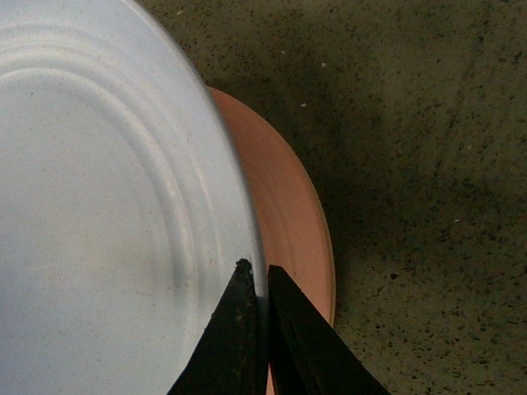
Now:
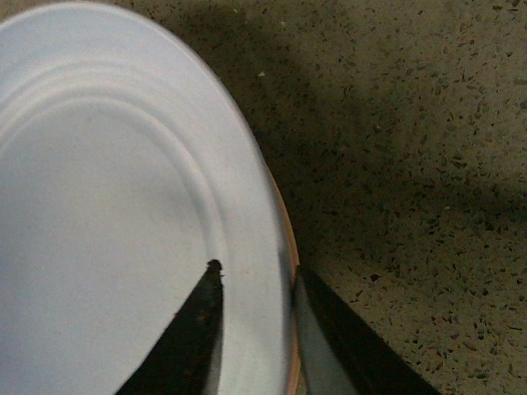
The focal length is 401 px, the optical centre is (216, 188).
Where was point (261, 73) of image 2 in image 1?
[303, 104]
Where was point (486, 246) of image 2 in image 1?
[489, 253]
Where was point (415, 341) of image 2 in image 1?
[427, 331]
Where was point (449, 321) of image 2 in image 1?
[456, 314]
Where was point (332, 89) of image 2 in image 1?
[362, 120]
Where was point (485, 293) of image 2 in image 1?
[487, 292]
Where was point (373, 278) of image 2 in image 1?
[392, 276]
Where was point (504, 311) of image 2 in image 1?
[503, 307]
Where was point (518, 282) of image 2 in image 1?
[515, 284]
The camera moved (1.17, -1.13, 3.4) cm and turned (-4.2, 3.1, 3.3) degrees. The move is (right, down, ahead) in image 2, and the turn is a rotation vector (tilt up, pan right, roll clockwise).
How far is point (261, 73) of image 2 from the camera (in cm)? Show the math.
In image 1: (303, 104)
Lens distortion: small
Corrected for the turn = (303, 104) rotated by (4.2, -3.1, -3.3) degrees = (276, 69)
Parallax in x = 276 - 261 = 15 px
Pixels from centre = 276 - 216 = 60 px
Depth = (focal length × move right - pixels from centre × move ahead) / parallax = (401 × 1.17 - 60 × 3.4) / 15 = (469.17 - 204) / 15 = 265.17 / 15 = 17.7 cm
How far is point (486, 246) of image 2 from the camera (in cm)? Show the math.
In image 1: (489, 253)
Lens distortion: small
Corrected for the turn = (489, 253) rotated by (4.2, -3.1, -3.3) degrees = (459, 207)
Parallax in y = 207 - 246 = -39 px
Pixels from centre = 207 - 188 = 19 px
Depth = (focal length × move down - pixels from centre × move ahead) / parallax = (401 × (-1.13) - 19 × 3.4) / (-39) = (-453.13 - 64.6) / (-39) = -517.73 / (-39) = 13.3 cm
